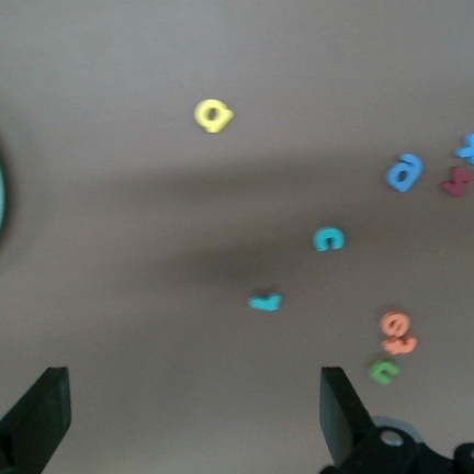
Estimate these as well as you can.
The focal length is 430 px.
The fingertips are 23.6 centimetres off the table.
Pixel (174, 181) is 0.0 centimetres above the table.
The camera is 38.0 centimetres above the table.
